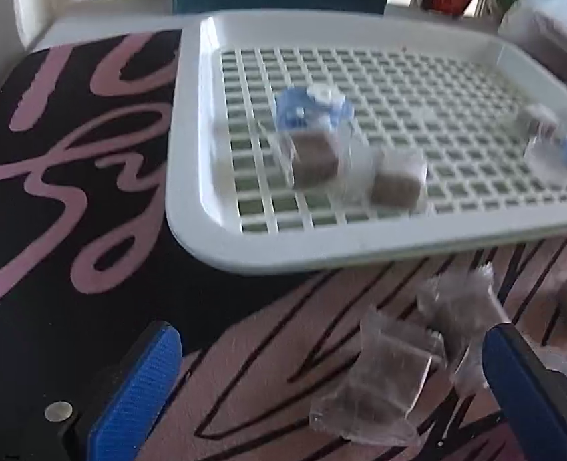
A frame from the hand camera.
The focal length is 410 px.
Input: i need the depth for pixel (368, 411)
(A) 6.4cm
(B) 12.9cm
(C) 25.9cm
Output: B
Input: i need the depth for pixel (497, 449)
(A) 12.4cm
(B) 18.3cm
(C) 8.4cm
Output: A
Input: How much distance separates the camera from pixel (150, 150)?
(A) 83.1cm
(B) 43.3cm
(C) 11.8cm
(D) 22.6cm
Output: D
Input: Pixel (353, 403) vs pixel (433, 27): is the first one farther from the camera?
(A) Yes
(B) No
Output: B
Input: I want to know how far pixel (63, 280) is from the camera.
(A) 6.0cm
(B) 3.7cm
(C) 9.9cm
(D) 16.3cm
Output: D
Input: how far away is pixel (119, 191) from the camera in this shot
(A) 20.2cm
(B) 9.5cm
Output: A
Input: Let me check the distance from pixel (433, 27) to pixel (353, 403).
(A) 71.6cm
(B) 49.3cm
(C) 33.9cm
Output: C
